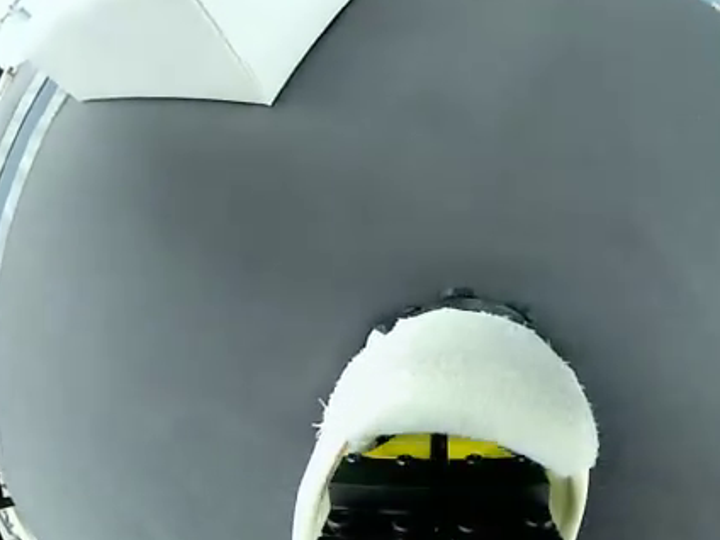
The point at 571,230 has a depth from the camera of 5.9 in.
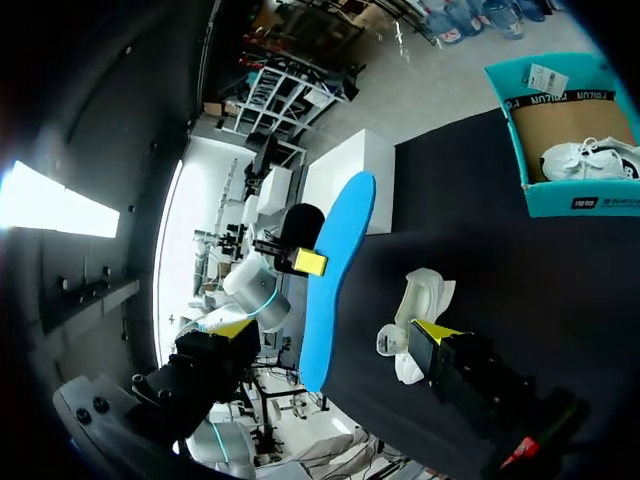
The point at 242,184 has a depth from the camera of 156.5 in.
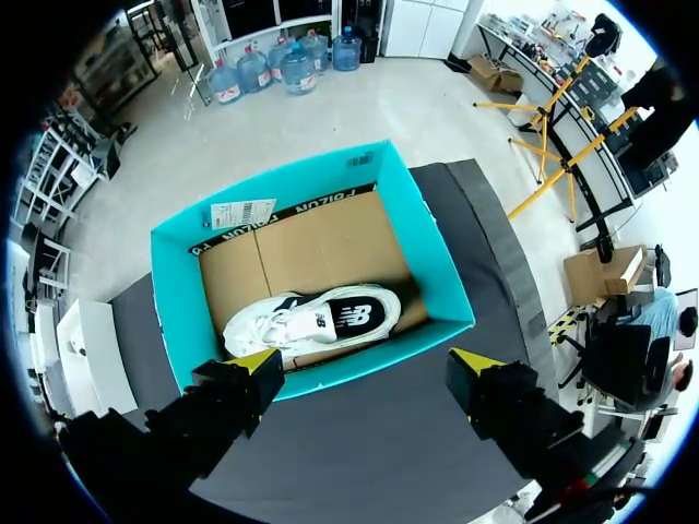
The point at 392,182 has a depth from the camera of 13.7 in.
